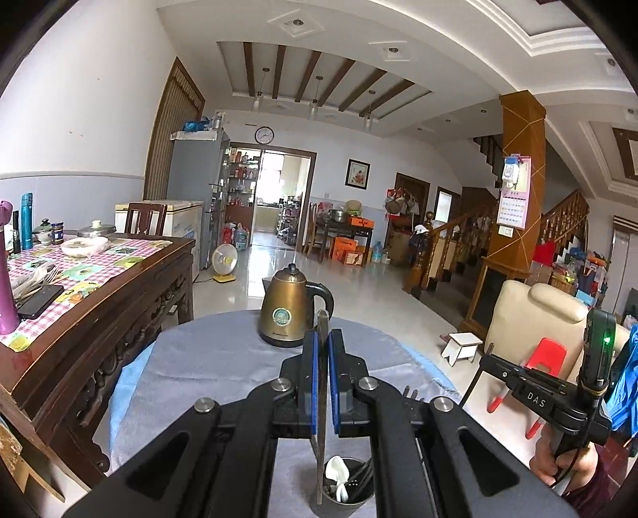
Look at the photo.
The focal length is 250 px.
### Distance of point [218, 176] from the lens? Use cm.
Around 295.0 cm

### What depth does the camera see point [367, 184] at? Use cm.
Around 484.4 cm

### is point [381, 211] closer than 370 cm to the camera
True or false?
False

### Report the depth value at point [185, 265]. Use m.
Around 0.904 m

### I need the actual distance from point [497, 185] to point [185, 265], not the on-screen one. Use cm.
Around 596.1 cm

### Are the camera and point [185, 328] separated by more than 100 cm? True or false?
False

